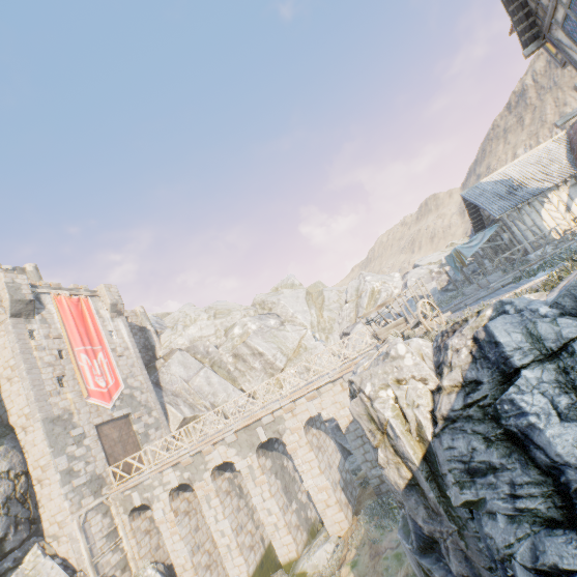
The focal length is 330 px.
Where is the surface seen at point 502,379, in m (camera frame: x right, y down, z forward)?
(3.71, 1.57, 5.67)

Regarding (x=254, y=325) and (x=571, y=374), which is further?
(x=254, y=325)

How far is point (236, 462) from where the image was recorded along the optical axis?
18088 mm

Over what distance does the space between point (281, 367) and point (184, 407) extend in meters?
9.92

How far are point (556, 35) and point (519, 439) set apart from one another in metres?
13.0

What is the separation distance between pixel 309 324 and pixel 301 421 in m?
20.8

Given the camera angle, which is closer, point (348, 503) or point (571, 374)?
point (571, 374)

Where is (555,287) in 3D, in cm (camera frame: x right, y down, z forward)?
(541, -3, 656)

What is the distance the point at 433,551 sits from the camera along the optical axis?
26.7 feet

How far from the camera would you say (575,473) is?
14.2 feet

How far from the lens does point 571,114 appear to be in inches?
406

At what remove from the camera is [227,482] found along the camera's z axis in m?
19.5

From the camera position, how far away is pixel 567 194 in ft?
65.7

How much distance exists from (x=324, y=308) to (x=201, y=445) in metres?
24.7

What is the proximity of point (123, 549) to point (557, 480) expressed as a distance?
908 inches

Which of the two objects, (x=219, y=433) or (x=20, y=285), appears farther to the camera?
(x=20, y=285)

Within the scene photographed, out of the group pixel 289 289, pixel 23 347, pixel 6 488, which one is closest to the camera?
pixel 6 488

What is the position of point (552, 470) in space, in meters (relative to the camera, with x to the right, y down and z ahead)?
(3.72, 2.56, 4.64)

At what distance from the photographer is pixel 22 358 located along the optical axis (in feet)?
65.2

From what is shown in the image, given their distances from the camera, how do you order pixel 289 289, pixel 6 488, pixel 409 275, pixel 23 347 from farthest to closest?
1. pixel 289 289
2. pixel 409 275
3. pixel 23 347
4. pixel 6 488

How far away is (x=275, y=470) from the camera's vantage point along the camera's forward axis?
61.5 ft

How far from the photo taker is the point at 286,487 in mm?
18869

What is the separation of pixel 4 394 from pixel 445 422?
24.2 meters
